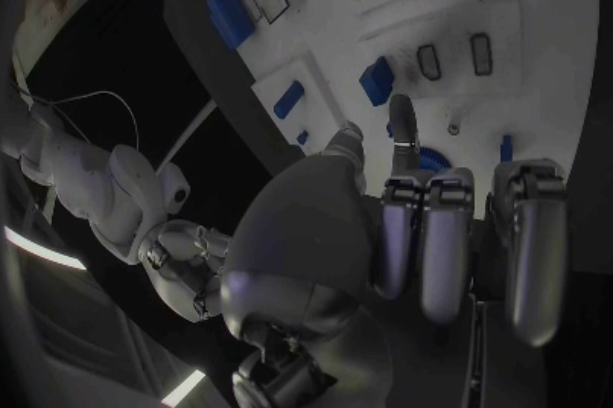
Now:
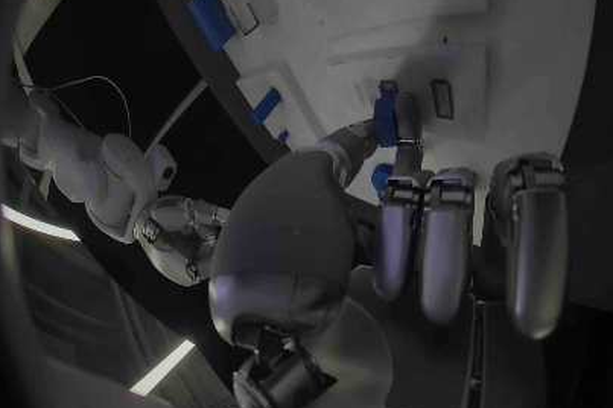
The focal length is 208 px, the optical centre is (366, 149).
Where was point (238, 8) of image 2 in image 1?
out of view
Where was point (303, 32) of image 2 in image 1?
[333, 13]
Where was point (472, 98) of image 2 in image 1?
[509, 48]
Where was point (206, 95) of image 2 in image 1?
[215, 115]
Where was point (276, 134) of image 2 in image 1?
[293, 138]
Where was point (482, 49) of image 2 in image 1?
out of view
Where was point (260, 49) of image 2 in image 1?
[282, 43]
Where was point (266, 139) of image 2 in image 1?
[281, 147]
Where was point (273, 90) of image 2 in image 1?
[295, 84]
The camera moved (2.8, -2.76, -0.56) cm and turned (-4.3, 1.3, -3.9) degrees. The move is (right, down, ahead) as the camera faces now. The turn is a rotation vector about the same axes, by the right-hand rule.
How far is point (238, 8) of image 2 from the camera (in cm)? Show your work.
In image 1: out of view, so can't triangulate
Estimated depth ≈ 15.0 cm
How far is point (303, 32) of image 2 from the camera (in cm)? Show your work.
In image 1: (333, 13)
Lens distortion: too large to triangulate
Estimated depth ≈ 15.8 cm
